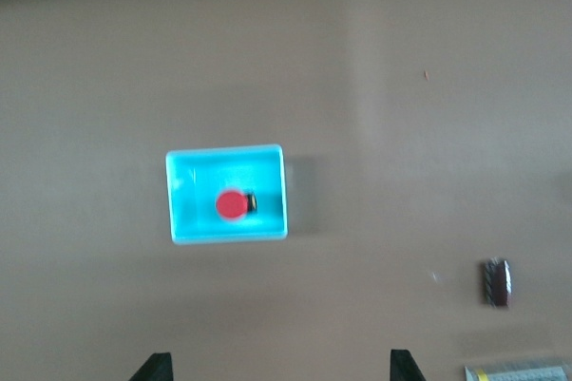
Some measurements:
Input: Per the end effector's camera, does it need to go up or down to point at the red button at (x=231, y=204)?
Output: up
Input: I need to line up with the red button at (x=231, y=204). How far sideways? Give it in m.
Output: 0.080 left
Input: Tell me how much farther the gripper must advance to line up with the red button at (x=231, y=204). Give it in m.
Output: 0.280
